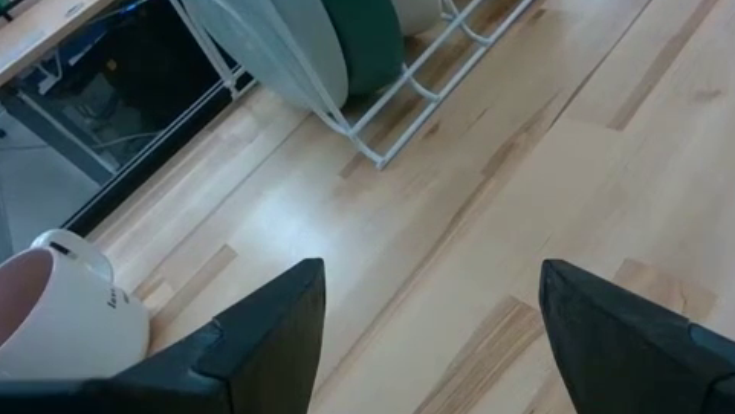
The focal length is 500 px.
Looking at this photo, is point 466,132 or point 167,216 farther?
point 167,216

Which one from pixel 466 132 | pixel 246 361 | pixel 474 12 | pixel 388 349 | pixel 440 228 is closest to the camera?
pixel 246 361

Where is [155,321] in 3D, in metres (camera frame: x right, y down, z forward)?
(-0.162, 0.087, 0.387)

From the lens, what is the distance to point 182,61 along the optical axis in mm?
2395

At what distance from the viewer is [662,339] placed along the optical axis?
6.7cm

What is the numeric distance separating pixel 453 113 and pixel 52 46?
1.619 m

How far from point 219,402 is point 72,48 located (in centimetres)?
237.5

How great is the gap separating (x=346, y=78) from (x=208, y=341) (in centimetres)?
30.4

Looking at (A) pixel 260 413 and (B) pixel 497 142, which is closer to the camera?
(A) pixel 260 413

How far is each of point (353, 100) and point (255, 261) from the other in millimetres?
172

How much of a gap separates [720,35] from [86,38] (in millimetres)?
2287

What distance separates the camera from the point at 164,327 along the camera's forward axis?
377 millimetres

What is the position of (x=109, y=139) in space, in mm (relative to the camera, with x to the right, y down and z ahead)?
(-1176, -309, 2295)

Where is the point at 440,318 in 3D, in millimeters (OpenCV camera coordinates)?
(41, 62, 278)

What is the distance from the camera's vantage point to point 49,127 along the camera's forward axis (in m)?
1.875

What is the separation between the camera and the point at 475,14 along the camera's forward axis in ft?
1.480

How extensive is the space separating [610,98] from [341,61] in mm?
183

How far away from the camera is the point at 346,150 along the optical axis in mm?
414

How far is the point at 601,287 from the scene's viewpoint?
8.8 cm

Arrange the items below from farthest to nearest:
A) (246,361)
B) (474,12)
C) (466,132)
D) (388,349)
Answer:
(474,12) > (466,132) > (388,349) > (246,361)

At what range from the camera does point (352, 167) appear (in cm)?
39.7

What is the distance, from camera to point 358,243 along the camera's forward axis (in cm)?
34.2

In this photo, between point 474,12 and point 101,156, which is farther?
point 101,156
